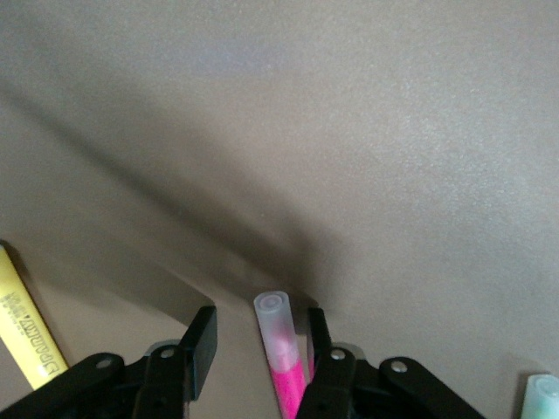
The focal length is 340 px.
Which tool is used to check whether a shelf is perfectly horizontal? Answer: A spirit level
Tell me how far into the scene the point at (327, 60) sits, measured from the camera. Answer: 11.3 cm.
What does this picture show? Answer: A black two-fingered gripper is positioned around a pink marker-like object on a plain grey-beige surface, with a yellow one at the left edge and a pale teal object at the lower right.
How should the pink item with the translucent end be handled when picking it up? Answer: Close the fingers gently around its sides and lift it without squeezing hard.
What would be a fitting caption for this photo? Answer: A robot's-eye view of colourful pens along the edge of a plain surface.
